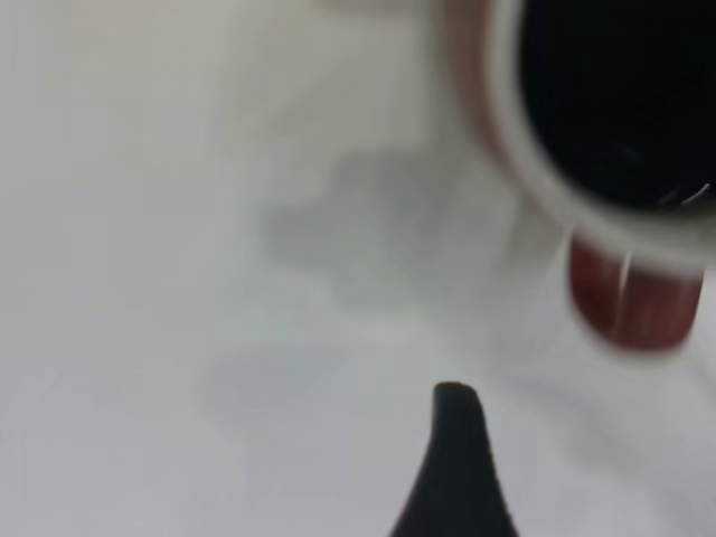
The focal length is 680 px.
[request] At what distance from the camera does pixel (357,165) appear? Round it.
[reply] 24cm
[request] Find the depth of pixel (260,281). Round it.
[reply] 26cm
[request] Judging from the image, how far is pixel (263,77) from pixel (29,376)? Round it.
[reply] 16cm
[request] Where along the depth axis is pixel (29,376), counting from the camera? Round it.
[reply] 29cm
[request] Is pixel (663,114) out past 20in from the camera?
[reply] nope
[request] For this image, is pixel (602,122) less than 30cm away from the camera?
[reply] yep
